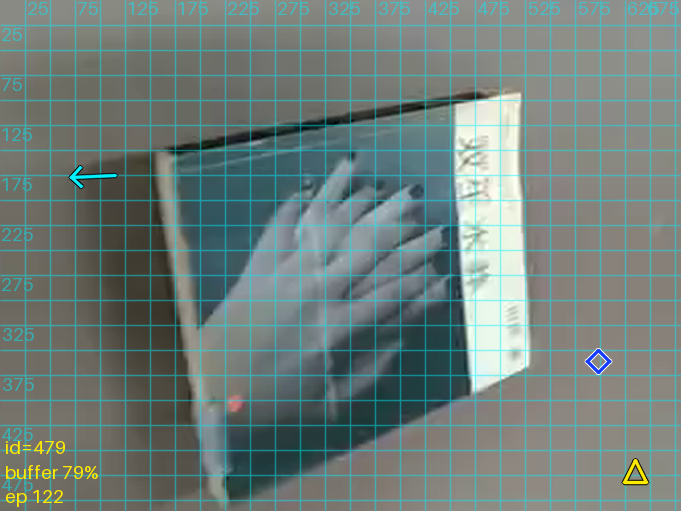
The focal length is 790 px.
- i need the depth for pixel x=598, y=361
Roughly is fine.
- about 21 inches
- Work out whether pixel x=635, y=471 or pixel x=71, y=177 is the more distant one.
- pixel x=635, y=471
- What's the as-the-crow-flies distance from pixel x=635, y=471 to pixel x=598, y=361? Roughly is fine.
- about 4 inches
